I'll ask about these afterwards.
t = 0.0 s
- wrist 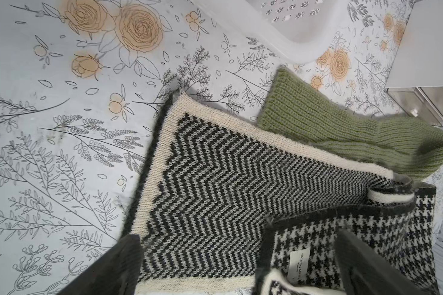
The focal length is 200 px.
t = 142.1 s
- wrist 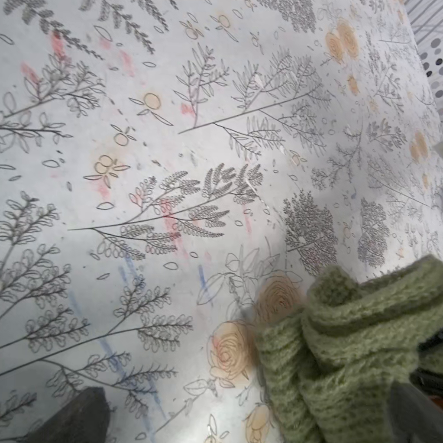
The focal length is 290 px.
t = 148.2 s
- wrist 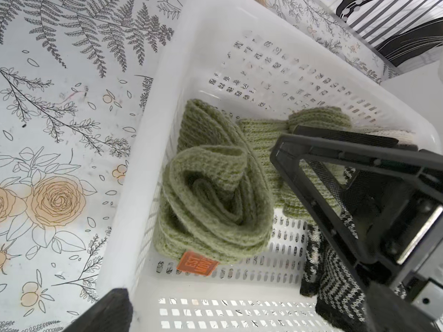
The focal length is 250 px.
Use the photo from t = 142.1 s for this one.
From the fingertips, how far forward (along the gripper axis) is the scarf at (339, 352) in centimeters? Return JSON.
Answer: {"value_cm": 2.8}
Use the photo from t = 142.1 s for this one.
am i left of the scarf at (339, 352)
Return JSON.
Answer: {"value": true}
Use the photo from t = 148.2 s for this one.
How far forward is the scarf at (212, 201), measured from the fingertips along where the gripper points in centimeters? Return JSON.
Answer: {"value_cm": 8.6}
